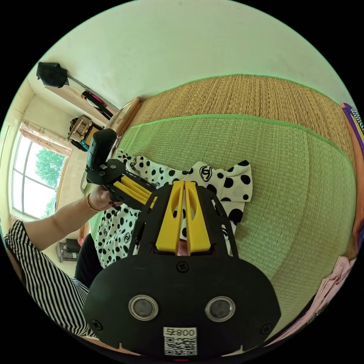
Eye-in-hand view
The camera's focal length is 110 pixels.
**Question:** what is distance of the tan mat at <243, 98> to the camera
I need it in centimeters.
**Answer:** 23.0 centimetres

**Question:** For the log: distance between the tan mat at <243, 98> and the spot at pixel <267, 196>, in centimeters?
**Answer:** 29.5 centimetres

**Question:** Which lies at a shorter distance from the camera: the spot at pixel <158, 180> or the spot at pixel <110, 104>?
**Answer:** the spot at pixel <158, 180>

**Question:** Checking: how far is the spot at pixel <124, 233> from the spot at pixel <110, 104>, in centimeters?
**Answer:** 131.6 centimetres

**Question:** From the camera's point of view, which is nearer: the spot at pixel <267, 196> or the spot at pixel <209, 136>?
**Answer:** the spot at pixel <267, 196>

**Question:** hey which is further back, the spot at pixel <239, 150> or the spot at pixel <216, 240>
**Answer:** the spot at pixel <239, 150>

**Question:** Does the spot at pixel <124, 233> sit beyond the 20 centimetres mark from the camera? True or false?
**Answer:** true

